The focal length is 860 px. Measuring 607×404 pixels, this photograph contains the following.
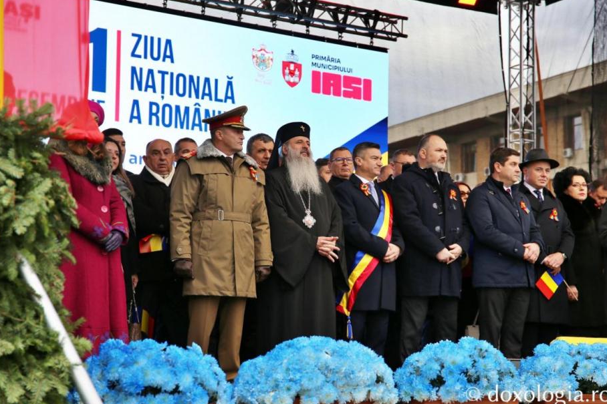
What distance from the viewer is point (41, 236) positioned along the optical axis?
295cm

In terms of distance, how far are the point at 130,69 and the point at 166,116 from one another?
0.70 m

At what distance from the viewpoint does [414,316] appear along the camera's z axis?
6295 millimetres

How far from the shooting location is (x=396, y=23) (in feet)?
40.2

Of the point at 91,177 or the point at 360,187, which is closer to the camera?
the point at 91,177

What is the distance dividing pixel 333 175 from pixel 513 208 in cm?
147

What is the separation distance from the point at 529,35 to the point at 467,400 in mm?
7342

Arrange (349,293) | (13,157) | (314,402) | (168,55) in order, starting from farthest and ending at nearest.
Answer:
(168,55), (349,293), (314,402), (13,157)

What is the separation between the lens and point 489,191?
22.2 feet

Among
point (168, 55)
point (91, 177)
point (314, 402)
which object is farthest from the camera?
point (168, 55)

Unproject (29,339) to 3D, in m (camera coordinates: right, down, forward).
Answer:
(-0.91, 0.45, 2.83)

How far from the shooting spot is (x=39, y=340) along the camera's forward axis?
2843 millimetres

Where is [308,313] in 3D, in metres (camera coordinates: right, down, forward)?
(0.03, 0.74, 5.68)

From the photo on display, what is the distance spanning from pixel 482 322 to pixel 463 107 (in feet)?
24.6

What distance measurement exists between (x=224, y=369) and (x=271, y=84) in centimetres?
636

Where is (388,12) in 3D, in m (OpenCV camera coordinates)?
(1.21, -2.71, 12.22)

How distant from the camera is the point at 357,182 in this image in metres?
6.44

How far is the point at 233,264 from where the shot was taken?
5.29 metres

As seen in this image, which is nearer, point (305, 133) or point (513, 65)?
point (305, 133)

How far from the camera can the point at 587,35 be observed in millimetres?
10895

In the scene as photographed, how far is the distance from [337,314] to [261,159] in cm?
135

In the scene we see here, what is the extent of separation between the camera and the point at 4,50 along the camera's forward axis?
3.11 meters

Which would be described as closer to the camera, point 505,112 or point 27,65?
point 27,65
